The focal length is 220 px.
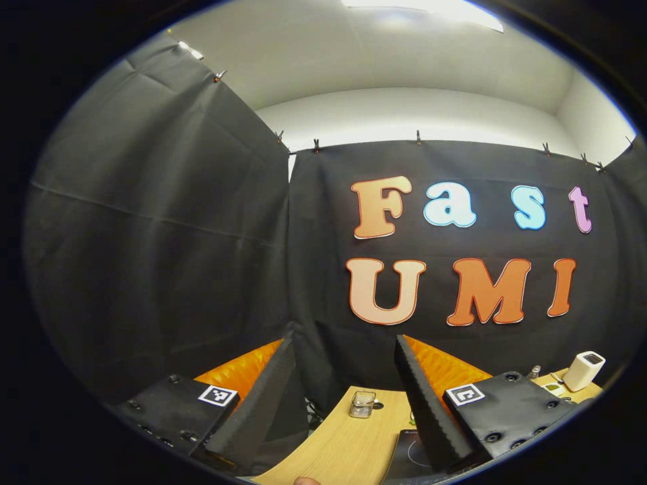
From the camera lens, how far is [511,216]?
25.36 inches

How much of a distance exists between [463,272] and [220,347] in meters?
0.887

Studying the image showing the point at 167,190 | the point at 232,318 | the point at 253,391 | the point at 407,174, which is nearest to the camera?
the point at 253,391

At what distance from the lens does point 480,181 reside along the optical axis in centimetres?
72.9

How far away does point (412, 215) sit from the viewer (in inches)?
31.61

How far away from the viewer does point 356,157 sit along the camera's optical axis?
1007mm

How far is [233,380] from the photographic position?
8.2 centimetres

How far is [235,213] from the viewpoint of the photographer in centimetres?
71.8

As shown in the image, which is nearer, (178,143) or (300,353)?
(178,143)

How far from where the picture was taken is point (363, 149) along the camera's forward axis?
1.012 metres

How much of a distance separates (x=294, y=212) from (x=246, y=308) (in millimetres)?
586

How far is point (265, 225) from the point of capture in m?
0.887

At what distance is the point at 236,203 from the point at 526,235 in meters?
1.170

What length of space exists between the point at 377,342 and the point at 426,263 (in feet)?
1.309

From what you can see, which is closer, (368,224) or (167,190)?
(167,190)

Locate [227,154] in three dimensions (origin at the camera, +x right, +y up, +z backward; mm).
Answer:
(-358, 364, -678)

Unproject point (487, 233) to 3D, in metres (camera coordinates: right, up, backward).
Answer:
(0.642, 0.044, -0.670)

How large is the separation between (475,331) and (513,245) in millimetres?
426

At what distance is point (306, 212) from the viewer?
104.0cm

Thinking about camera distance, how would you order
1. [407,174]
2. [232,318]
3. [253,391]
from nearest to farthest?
1. [253,391]
2. [232,318]
3. [407,174]

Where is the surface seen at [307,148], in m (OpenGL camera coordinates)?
(-0.106, 0.652, -1.205)

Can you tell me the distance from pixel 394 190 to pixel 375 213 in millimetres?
142

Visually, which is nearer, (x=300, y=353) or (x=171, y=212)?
(x=171, y=212)
